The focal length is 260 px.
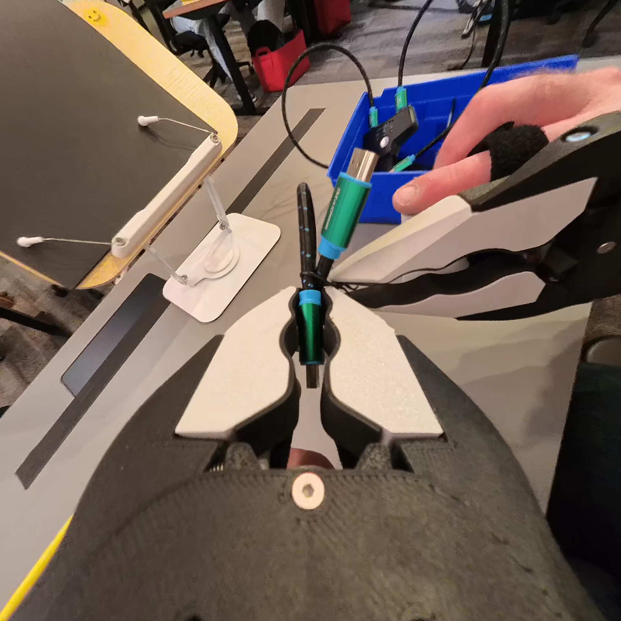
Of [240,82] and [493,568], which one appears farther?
[240,82]

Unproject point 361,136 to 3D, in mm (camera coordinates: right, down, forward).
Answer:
(88, -302, 452)

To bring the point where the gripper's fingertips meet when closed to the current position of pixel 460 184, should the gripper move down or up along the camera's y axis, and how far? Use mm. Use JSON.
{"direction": "up", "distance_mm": 46}

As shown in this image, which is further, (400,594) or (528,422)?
(528,422)

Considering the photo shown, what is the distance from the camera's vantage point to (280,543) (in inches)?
1.68

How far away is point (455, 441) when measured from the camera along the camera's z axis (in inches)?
2.40

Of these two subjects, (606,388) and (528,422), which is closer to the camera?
(528,422)

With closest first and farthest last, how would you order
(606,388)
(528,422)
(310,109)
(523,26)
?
(528,422) < (606,388) < (310,109) < (523,26)

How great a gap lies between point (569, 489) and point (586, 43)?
255.2cm

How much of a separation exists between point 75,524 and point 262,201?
58.2 centimetres

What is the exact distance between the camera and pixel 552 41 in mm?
1621

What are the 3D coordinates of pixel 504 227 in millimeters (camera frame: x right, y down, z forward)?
(76, -32, 102)

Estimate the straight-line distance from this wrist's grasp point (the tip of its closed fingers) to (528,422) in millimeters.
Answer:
278

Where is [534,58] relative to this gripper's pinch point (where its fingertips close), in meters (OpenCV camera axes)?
(1.370, -1.534, 1.454)

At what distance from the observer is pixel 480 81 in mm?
379

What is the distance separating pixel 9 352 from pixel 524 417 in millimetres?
2653

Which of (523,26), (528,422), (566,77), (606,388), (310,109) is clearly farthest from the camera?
(523,26)

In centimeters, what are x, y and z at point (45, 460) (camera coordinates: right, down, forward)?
(-42.0, 23.7, 41.2)

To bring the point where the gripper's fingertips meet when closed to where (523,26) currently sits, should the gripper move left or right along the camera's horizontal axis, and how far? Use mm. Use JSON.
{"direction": "right", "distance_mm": 1456}

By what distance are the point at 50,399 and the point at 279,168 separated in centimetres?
63.9

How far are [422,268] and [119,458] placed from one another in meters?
0.119

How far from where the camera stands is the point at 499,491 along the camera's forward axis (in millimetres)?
52

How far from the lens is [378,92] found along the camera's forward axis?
24.43 inches

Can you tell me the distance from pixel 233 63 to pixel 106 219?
8.224ft

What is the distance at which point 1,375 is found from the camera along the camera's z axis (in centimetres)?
164.0

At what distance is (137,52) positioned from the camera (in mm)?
350

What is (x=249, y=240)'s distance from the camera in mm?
507
